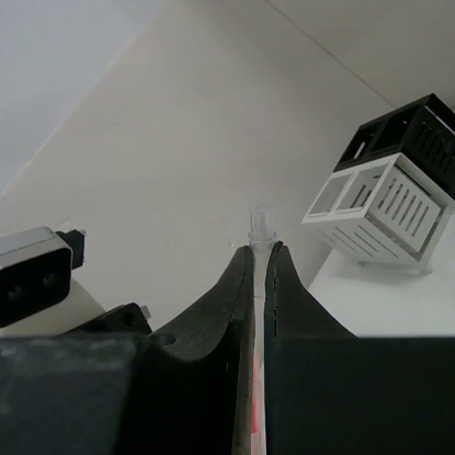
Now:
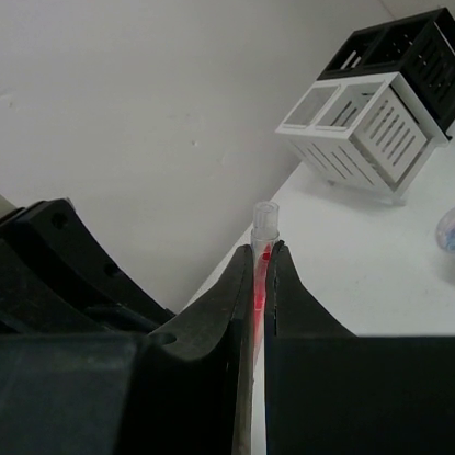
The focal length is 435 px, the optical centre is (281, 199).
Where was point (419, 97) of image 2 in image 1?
[425, 171]
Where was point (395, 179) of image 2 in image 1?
[417, 249]
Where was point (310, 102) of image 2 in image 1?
[330, 192]
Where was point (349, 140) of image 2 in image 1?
[365, 218]
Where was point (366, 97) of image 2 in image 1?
[377, 178]
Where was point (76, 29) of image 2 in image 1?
[122, 159]
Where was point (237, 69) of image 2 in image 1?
[262, 173]
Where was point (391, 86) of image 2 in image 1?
[397, 165]
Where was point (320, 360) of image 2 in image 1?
on the gripper
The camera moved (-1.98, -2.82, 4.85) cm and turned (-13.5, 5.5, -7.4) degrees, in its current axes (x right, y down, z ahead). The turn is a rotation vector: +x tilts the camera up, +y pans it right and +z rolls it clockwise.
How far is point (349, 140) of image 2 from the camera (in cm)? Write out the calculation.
Same point in image 1: (365, 218)
Lens distortion: small
With the camera's turn undone = (365, 218) rotated by (13.5, -5.5, 7.4) degrees = (327, 123)
Parallax in x = 327 − 349 = -22 px
Pixels from centre = 327 − 281 = 46 px
Depth = (focal length × move right − pixels from centre × move ahead) / parallax = (435 × (-1.98) − 46 × 4.85) / (-22) = (-861.3 − 223.1) / (-22) = -1084.4 / (-22) = 49.3 cm
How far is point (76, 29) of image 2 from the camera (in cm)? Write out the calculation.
Same point in image 1: (122, 159)
Lens distortion: small
With the camera's turn undone = (122, 159) rotated by (13.5, -5.5, 7.4) degrees = (76, 22)
Parallax in y = 22 − 29 = -7 px, too small to triangulate
Depth by eye ≈ 67.1 cm
